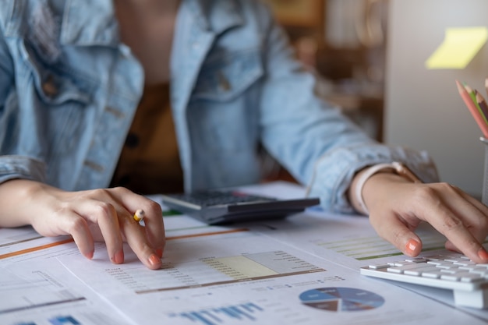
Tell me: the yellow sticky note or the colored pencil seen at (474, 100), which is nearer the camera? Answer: the colored pencil
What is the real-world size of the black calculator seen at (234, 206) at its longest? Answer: 17 cm
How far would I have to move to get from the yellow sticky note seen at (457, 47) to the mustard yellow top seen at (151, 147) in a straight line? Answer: 49 cm
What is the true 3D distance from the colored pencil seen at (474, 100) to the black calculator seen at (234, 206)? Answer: 28 cm
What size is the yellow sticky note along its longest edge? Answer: 9 cm
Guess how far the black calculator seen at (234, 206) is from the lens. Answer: 101 cm
